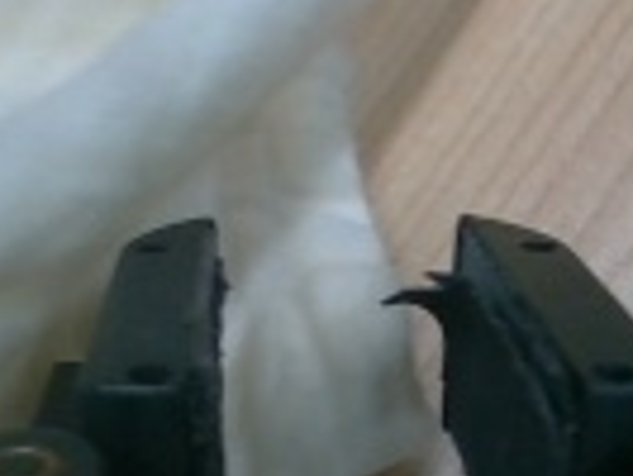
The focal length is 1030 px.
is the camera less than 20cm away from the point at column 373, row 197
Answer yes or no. yes
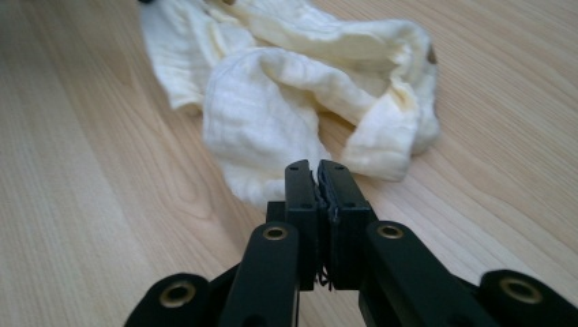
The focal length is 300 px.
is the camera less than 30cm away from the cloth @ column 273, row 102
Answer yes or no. yes
